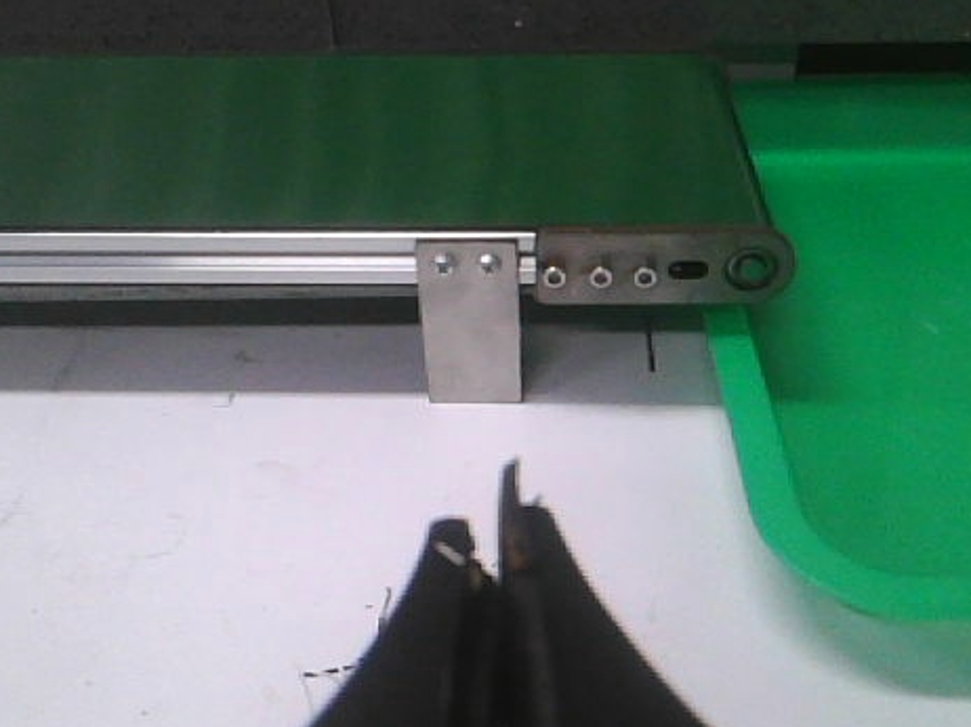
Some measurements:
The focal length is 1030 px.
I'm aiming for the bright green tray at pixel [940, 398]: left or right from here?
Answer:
Right, no doubt.
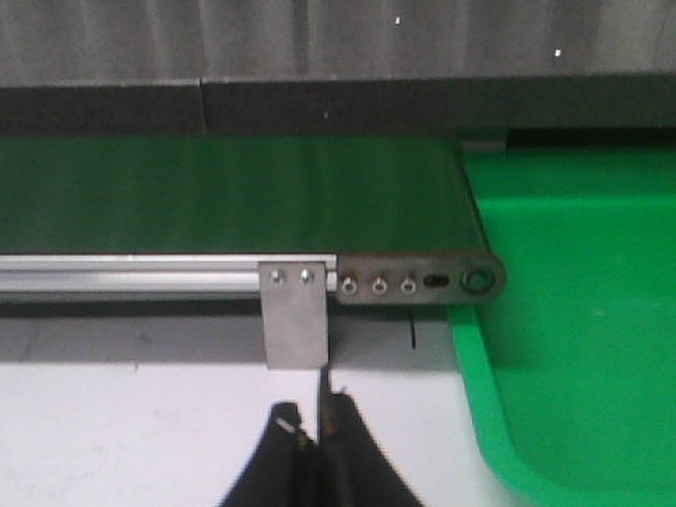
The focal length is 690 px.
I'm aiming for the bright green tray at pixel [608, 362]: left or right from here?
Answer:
Right, no doubt.
